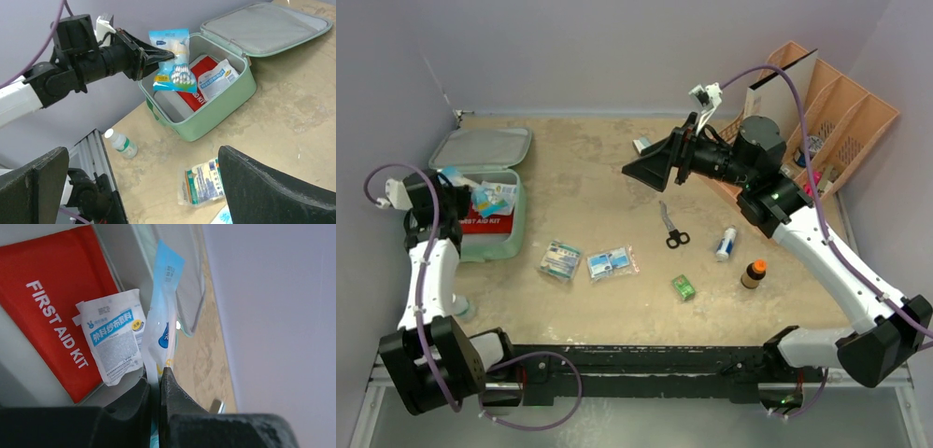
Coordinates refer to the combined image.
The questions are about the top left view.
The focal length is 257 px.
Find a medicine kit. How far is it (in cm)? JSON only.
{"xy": [206, 118], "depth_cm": 57.7}
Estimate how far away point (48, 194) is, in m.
0.117
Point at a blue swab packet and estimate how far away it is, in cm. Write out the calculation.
Position in the image: (172, 61)
Edges: (170, 30), (175, 91)
Apparent size = √((175 - 170)² + (91 - 30)²) = 61 px
True size ≈ 13.3 cm
Depth = focal length × true size / apparent size = 257 × 13.3 / 61 = 56.0 cm
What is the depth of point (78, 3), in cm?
62.7
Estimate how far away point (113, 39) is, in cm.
49.3
